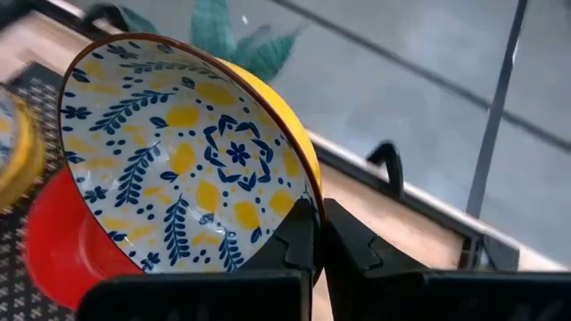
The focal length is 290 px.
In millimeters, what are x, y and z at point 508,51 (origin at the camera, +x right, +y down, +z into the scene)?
(1578, -798, 2065)

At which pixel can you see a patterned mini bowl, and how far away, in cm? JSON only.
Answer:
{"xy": [192, 155], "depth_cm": 14.7}

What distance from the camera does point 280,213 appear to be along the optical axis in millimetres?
135

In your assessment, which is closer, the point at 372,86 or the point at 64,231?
the point at 64,231

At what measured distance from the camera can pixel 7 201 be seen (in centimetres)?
22.0

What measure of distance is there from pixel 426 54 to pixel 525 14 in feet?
3.63

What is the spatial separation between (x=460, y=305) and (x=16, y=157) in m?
0.28

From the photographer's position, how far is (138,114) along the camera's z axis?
0.13m

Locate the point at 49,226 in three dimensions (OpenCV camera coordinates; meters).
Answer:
(-0.169, 0.046, 0.202)

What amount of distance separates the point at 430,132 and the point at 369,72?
511 mm

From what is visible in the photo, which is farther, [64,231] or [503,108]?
[503,108]

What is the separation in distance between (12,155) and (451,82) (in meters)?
2.13

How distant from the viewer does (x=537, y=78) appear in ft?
6.56

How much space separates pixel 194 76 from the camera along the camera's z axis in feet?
0.39

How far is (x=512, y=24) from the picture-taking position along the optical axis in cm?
219.3

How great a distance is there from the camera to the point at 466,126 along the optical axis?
5.673ft

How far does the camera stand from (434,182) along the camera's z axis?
1.54 m

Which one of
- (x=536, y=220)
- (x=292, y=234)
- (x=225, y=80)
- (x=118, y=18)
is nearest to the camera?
(x=292, y=234)
